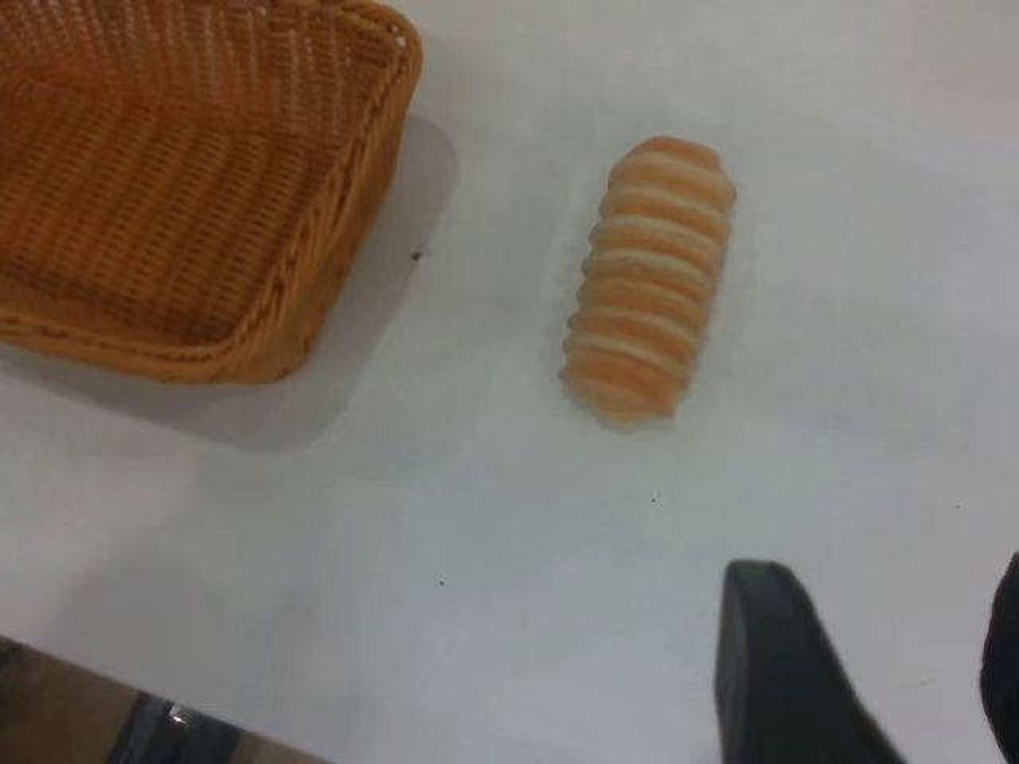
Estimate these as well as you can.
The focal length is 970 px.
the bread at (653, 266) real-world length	5.7 inches
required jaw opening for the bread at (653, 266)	2.4 inches
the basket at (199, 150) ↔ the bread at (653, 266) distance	10.6 inches
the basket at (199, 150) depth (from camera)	21.4 inches
